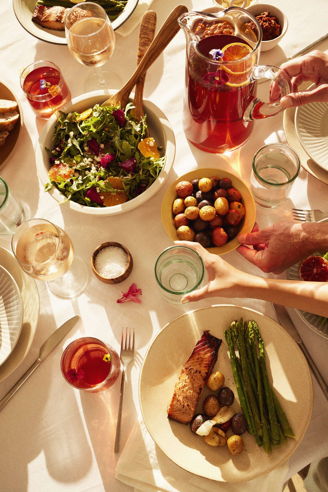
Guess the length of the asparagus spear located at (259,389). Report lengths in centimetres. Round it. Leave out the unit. 20
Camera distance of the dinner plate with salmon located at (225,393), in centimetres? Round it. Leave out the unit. 70
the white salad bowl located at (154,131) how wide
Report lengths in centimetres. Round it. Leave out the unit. 24
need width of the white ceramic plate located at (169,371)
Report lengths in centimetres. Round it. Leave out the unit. 27
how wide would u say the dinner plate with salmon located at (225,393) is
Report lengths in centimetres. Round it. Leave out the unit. 28
